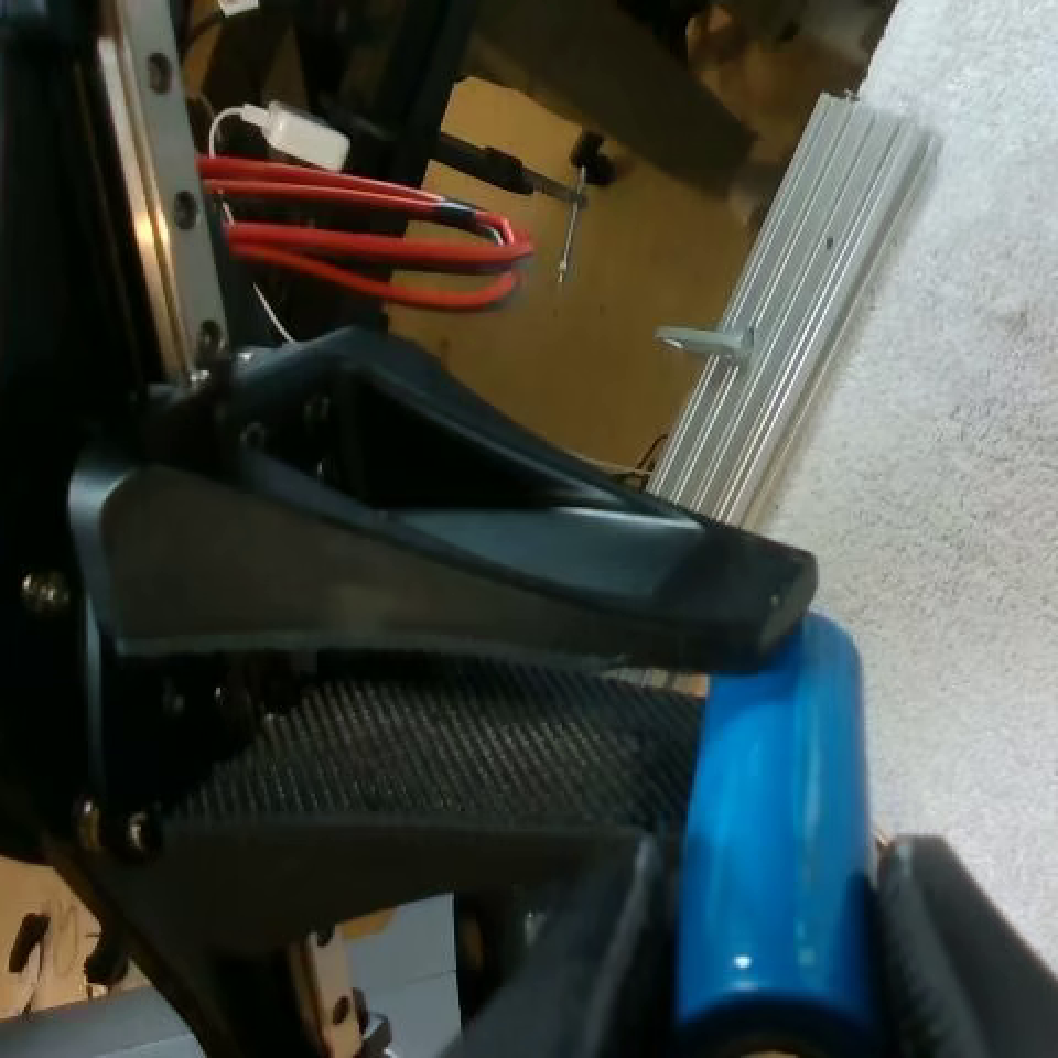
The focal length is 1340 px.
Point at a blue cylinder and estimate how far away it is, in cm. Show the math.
Location: (779, 847)
Edges: (685, 843), (870, 834)
Apparent size = √((870 - 685)² + (843 - 834)²) = 185 px
Real size ≈ 1.6 cm
Distance = focal length × real size / apparent size = 1340 × 1.6 / 185 = 11.6 cm
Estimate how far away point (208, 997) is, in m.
0.199
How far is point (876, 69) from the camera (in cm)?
64.0
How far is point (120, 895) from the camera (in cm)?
17.9
